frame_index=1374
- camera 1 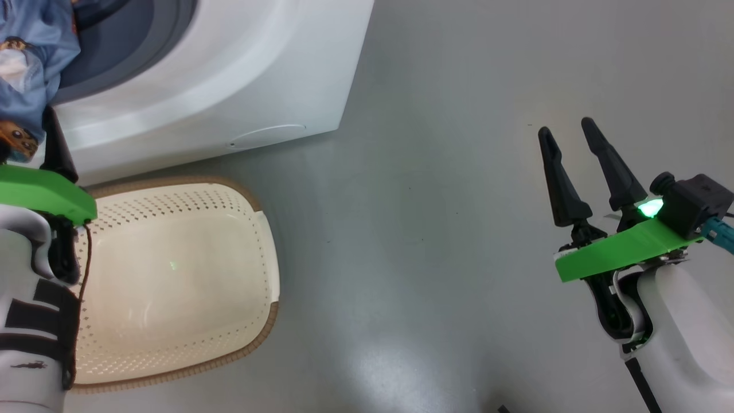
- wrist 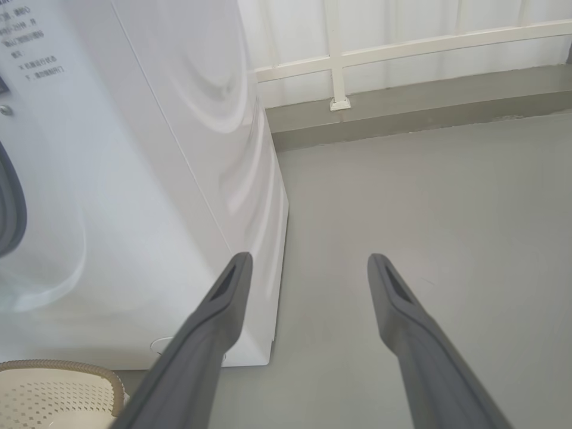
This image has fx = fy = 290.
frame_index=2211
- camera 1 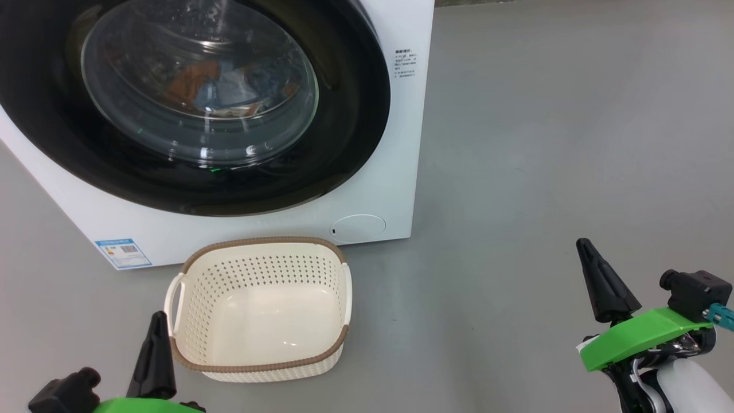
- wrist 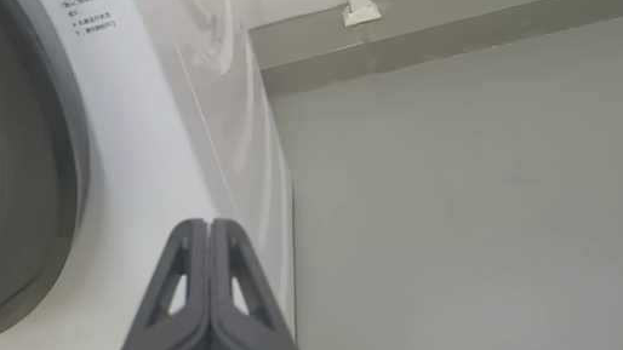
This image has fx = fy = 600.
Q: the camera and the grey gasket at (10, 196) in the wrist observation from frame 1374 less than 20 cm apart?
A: No
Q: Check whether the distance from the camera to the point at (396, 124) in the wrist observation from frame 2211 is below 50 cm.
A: No
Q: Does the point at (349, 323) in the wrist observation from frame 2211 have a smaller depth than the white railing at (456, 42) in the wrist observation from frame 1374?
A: Yes
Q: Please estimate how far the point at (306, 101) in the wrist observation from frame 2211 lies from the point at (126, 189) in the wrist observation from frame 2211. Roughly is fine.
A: Approx. 70 cm
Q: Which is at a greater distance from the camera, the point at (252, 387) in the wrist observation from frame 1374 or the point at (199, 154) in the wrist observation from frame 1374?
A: The point at (252, 387) in the wrist observation from frame 1374
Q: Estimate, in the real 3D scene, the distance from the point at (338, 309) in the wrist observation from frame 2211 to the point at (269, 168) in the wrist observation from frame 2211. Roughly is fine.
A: Approx. 18 cm
